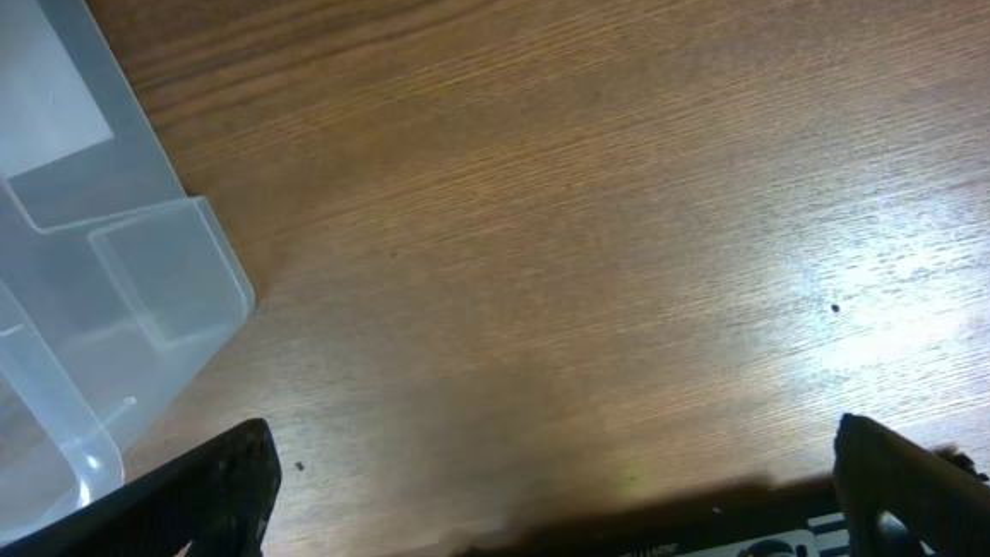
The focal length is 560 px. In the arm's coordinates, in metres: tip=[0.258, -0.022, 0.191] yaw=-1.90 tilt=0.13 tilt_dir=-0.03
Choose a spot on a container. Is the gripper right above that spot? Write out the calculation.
Container: at (127, 297)
Going straight down, the gripper lands at: (560, 196)
Gap right in the picture ≈ -0.241 m
Gap up in the picture ≈ -0.058 m
Picture right, in the arm's axes = (cos(yaw), sin(yaw)) = (cos(-1.90), sin(-1.90)) = (-0.323, -0.946)
Picture up, in the arm's axes = (-sin(yaw), cos(yaw)) = (0.946, -0.323)
Move = gap right · picture right + gap up · picture up = -0.241 · (-0.323, -0.946) + (-0.058) · (0.946, -0.323) = (0.023, 0.247) m
Goal = tip + move = (0.258, -0.022) + (0.023, 0.247) = (0.281, 0.225) m
Length of the move = √(0.023² + 0.247²) = 0.248 m
Lined up (within 0.02 m)? 0.248 ≥ 0.02, so no
